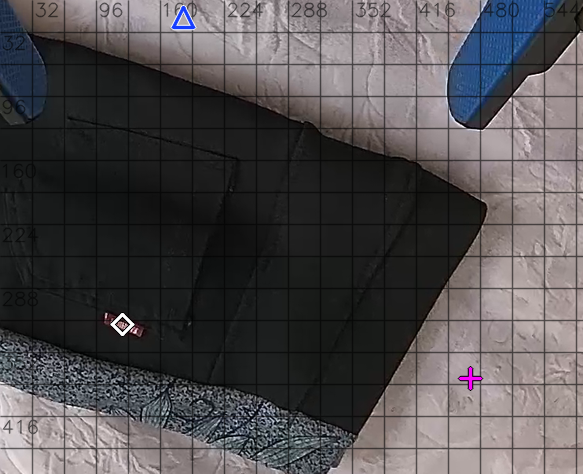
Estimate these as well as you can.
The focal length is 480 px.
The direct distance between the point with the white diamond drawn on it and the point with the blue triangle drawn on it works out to 0.17 m.
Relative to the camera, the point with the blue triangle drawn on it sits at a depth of 0.22 m.
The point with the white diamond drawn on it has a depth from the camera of 0.25 m.
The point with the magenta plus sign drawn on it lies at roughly 0.27 m from the camera.
